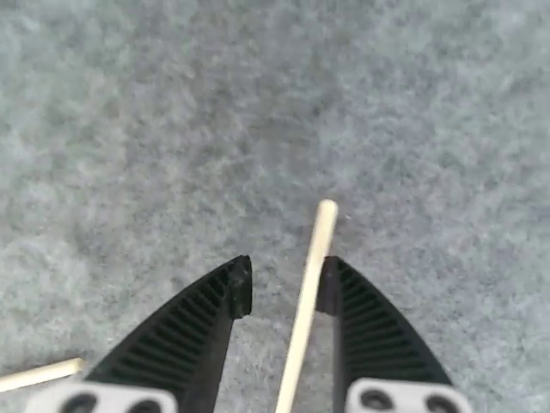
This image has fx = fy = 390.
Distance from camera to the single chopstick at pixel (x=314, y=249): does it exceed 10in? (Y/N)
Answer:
N.
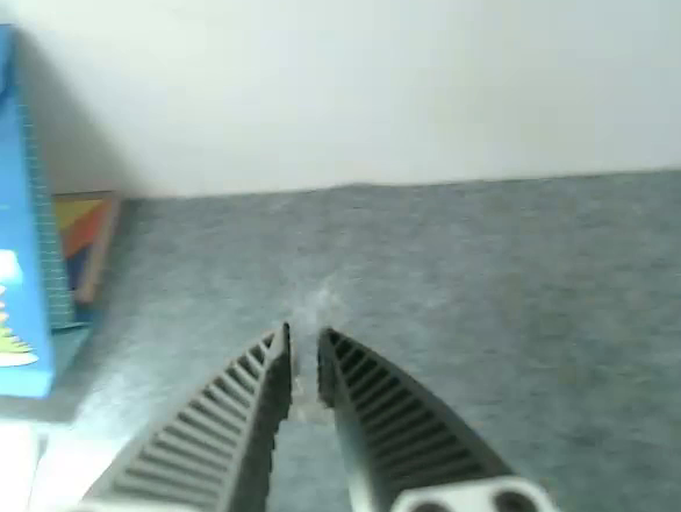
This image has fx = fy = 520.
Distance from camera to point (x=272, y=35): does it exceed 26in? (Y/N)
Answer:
N.
